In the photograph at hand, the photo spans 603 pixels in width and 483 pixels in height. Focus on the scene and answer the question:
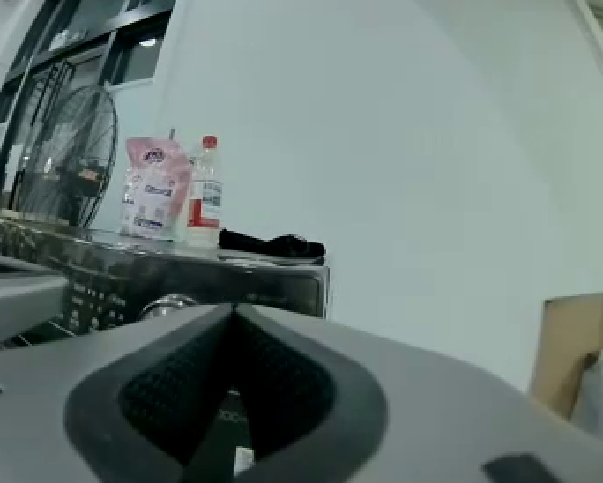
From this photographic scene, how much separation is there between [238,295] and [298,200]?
78.7 cm

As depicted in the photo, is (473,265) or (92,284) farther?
(473,265)

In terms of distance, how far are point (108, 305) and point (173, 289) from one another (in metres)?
0.068

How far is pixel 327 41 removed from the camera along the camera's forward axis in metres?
0.937

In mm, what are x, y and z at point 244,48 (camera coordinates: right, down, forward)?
(-230, -877, 990)

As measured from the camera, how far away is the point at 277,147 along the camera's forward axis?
965 millimetres

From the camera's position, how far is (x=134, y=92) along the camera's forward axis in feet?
4.810

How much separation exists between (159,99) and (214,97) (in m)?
0.323

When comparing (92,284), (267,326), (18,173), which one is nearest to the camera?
(267,326)

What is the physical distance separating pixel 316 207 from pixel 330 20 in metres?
0.840

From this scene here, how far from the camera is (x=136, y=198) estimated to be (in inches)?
20.33

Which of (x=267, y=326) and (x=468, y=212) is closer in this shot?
(x=267, y=326)

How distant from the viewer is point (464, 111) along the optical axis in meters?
0.870

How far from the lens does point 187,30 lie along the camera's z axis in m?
1.043

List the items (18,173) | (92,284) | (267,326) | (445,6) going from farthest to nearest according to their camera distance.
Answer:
(18,173)
(445,6)
(92,284)
(267,326)

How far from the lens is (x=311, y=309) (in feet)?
0.641

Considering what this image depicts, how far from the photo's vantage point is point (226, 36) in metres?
1.007

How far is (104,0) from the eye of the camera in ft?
5.457

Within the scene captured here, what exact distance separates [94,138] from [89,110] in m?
0.266

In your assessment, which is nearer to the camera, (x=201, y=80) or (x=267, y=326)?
(x=267, y=326)

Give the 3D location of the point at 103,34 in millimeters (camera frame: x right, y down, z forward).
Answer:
(-1680, -1767, 1431)

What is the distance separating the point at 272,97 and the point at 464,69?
787 mm

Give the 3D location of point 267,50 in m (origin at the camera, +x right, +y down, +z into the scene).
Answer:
(-0.119, -0.837, 0.975)
